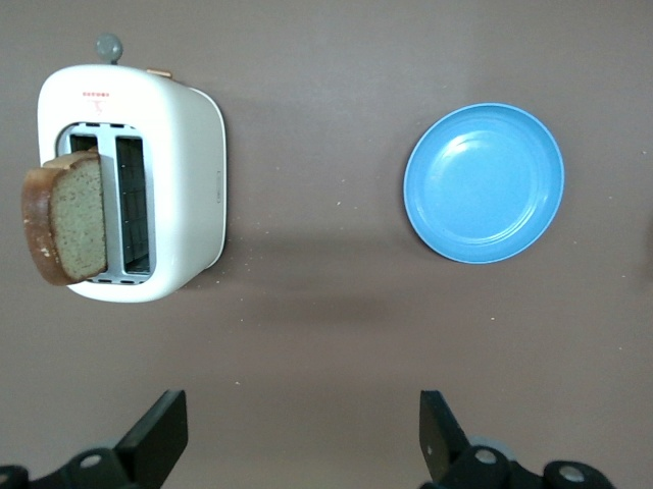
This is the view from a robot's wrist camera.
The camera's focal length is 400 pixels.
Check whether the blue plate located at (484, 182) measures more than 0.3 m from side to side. nope
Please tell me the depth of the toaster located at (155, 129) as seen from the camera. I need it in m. 0.351 m
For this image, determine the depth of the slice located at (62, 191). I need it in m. 0.308 m
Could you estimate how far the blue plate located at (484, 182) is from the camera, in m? 0.506 m
